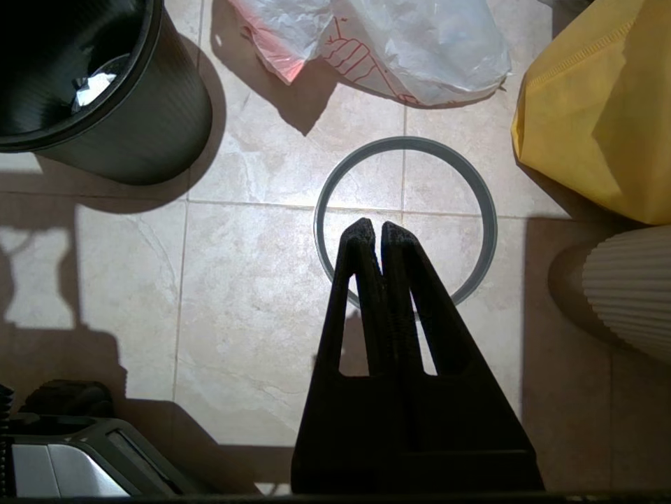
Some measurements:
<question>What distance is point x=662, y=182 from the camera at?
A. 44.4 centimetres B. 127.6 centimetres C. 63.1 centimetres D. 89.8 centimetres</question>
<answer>A. 44.4 centimetres</answer>
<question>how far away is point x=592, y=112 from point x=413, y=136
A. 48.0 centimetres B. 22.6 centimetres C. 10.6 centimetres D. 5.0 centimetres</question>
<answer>B. 22.6 centimetres</answer>
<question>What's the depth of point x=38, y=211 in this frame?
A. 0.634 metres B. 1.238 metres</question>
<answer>A. 0.634 metres</answer>
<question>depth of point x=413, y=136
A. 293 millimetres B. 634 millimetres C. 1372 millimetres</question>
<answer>B. 634 millimetres</answer>
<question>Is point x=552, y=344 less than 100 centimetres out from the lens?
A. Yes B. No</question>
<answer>A. Yes</answer>
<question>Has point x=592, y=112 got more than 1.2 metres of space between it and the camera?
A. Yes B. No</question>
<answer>B. No</answer>
